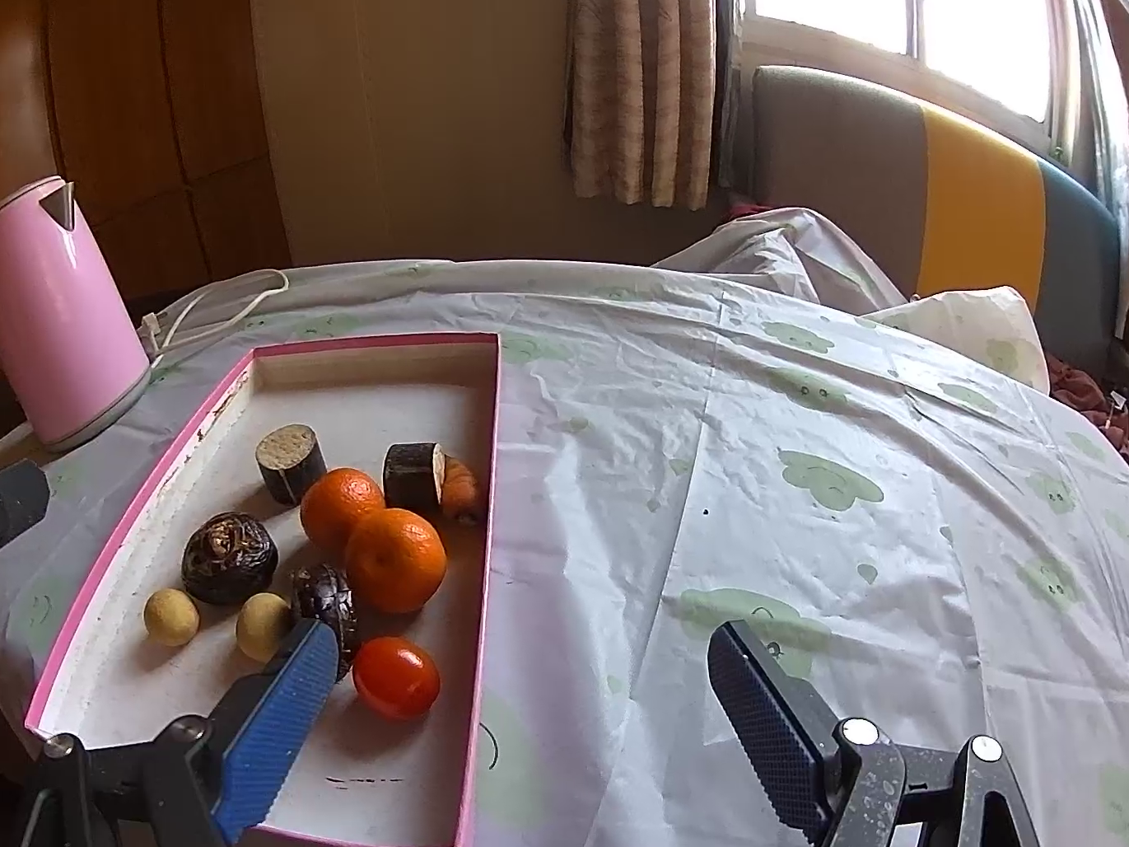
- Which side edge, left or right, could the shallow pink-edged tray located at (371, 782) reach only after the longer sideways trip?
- right
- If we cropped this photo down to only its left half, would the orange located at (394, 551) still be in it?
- yes
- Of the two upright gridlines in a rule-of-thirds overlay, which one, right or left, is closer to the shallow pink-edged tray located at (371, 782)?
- left
